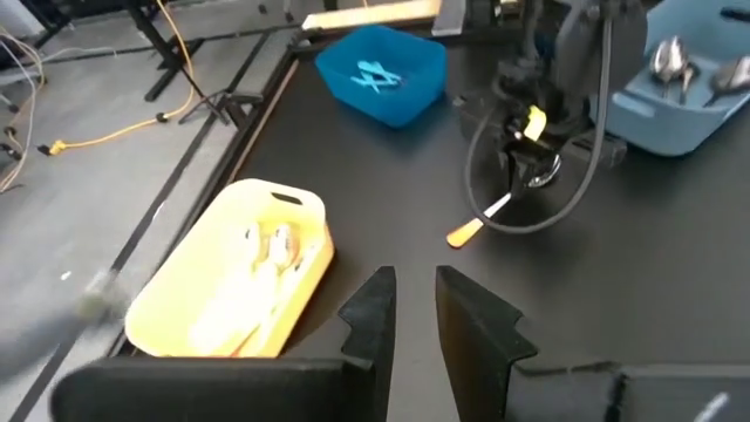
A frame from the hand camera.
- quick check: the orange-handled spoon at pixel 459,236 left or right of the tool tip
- Easy: right.
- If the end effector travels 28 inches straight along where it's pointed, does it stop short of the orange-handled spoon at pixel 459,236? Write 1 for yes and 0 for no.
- 0
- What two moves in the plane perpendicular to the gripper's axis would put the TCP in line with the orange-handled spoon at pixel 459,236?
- Shift 3.1 inches to the right and 4.3 inches down.
